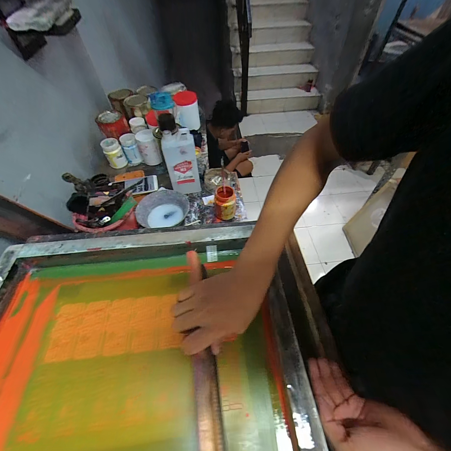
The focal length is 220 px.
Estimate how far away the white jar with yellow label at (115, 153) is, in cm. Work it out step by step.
Edge pixels: (106, 138), (121, 168)
Real span: about 13.3 cm
Apparent span = sqrt((121 - 106)^2 + (168 - 138)^2) = 34 px
Distance = focal length * real span / apparent span = 220 * 13.3 / 34 = 86.1 cm
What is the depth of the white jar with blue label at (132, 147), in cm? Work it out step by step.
Edge pixels: (125, 133), (135, 165)
Real span: about 13.2 cm
Apparent span = sqrt((135 - 125)^2 + (165 - 133)^2) = 34 px
Distance = focal length * real span / apparent span = 220 * 13.2 / 34 = 85.4 cm
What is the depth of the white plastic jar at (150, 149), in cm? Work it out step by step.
Edge pixels: (142, 129), (154, 166)
Real span: about 14.8 cm
Apparent span = sqrt((154 - 142)^2 + (166 - 129)^2) = 39 px
Distance = focal length * real span / apparent span = 220 * 14.8 / 39 = 83.5 cm
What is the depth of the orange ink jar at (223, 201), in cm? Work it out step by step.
Edge pixels: (225, 185), (225, 221)
Real span: about 11.1 cm
Apparent span = 221 - 185 = 36 px
Distance = focal length * real span / apparent span = 220 * 11.1 / 36 = 67.8 cm
